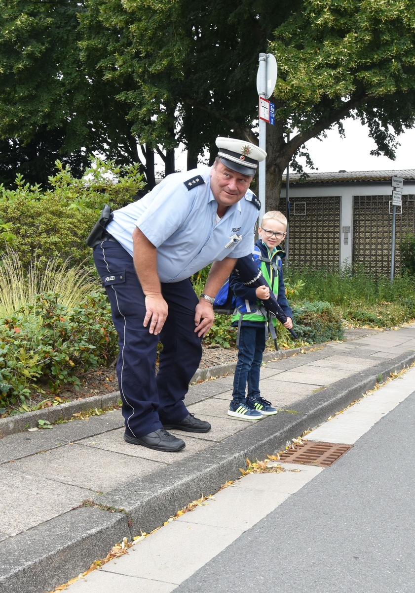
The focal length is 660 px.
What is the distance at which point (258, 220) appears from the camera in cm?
970

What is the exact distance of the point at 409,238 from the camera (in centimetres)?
2052

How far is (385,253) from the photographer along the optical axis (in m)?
21.6

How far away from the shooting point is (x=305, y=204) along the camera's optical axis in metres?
23.1

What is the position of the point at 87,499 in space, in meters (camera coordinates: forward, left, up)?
(3.23, 0.59, -0.99)

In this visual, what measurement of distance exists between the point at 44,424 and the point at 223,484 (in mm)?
1399

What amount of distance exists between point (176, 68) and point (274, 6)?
10.2 feet

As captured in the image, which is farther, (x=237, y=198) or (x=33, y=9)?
(x=33, y=9)

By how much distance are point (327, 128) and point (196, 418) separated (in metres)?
17.0

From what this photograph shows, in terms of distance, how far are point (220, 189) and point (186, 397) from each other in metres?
2.39

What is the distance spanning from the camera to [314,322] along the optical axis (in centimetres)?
1027

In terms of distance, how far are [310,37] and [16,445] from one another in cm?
1391

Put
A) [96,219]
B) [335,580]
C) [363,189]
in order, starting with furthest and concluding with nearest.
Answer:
[363,189], [96,219], [335,580]

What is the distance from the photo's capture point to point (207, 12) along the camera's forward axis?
19.5 meters

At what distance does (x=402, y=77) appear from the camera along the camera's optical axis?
15.8 meters

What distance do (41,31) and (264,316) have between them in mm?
17949

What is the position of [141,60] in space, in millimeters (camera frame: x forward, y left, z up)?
(18609, 1861, 6645)

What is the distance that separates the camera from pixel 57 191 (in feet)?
29.8

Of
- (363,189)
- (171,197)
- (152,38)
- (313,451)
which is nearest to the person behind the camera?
(171,197)

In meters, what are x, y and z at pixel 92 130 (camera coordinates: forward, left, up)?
(23.92, 4.16, 6.01)

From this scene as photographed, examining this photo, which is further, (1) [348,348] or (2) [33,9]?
(2) [33,9]

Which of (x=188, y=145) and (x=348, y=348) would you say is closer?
(x=348, y=348)

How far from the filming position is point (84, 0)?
68.9 ft
